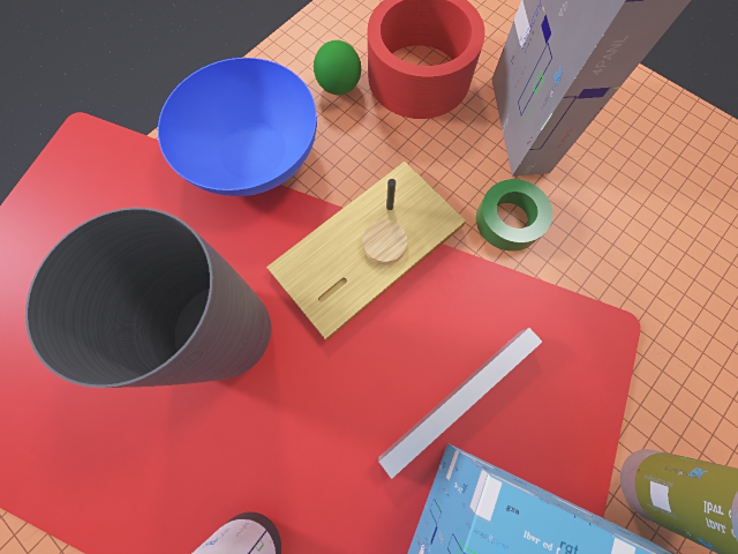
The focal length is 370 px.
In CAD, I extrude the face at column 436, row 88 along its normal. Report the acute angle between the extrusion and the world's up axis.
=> 90°
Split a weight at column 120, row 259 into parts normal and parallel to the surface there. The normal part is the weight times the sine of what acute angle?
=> 2°
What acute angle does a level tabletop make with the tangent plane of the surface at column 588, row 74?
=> 90°
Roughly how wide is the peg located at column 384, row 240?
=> 3 centimetres
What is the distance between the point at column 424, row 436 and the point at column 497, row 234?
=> 16 centimetres
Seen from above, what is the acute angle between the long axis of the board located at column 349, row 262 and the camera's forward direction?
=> 52°
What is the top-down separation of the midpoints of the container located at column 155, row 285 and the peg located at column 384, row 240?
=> 14 centimetres
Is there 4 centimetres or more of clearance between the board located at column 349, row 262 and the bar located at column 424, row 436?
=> Yes
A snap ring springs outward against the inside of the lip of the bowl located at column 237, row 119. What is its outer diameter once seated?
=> 12 centimetres
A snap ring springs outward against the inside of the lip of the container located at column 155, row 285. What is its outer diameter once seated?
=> 8 centimetres
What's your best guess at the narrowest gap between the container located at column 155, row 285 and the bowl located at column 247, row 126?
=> 6 centimetres
